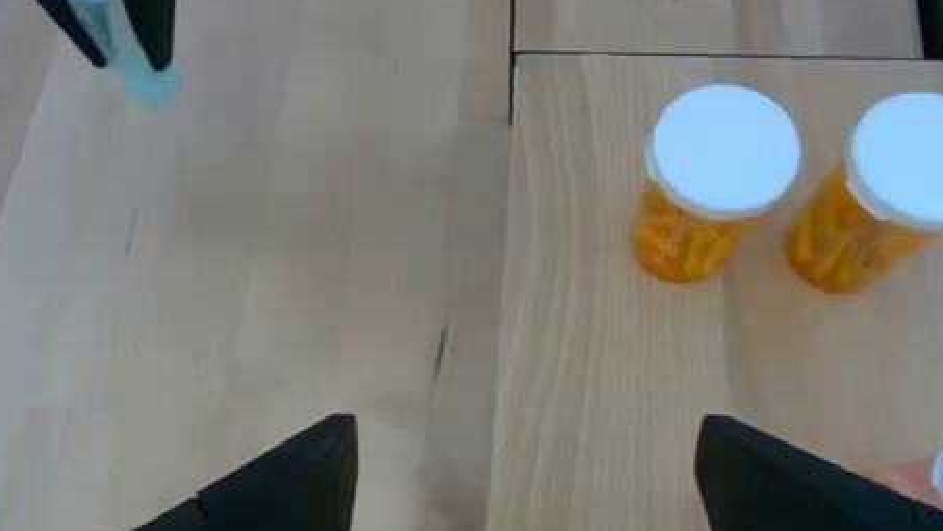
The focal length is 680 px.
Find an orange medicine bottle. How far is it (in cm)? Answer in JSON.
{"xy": [723, 144], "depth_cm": 20.8}
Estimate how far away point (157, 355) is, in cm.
32.1
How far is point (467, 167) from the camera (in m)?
0.341
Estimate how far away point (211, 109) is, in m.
0.363
